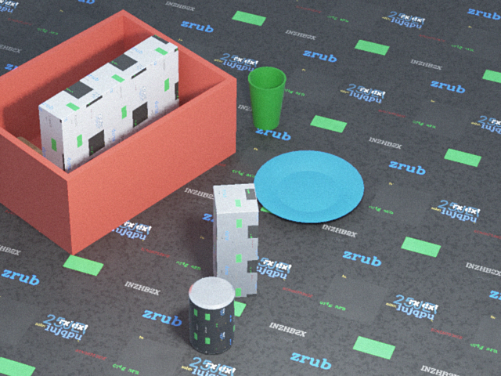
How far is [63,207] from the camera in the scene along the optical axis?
3035 mm

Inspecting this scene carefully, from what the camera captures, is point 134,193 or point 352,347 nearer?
point 352,347

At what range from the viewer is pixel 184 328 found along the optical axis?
2.964 m

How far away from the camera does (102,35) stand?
333.2 cm

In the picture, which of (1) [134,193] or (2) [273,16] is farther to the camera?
(2) [273,16]

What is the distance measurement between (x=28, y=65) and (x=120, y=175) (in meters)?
0.299

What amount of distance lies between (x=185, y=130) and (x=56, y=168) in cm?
27.2

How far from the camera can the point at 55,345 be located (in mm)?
2930

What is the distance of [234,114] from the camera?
3.251 metres

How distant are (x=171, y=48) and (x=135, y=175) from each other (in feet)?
0.846

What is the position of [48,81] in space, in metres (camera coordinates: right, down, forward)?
(-0.370, -0.195, 3.282)

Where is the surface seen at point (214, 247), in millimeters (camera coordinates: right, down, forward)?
(-60, 99, 2989)

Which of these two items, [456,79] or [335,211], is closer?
[335,211]

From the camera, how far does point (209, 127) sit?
10.539 ft

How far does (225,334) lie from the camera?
9.503 feet

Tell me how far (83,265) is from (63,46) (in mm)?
439

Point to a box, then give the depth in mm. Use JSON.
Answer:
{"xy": [236, 236], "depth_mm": 2931}

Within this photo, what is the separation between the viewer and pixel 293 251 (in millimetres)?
3111
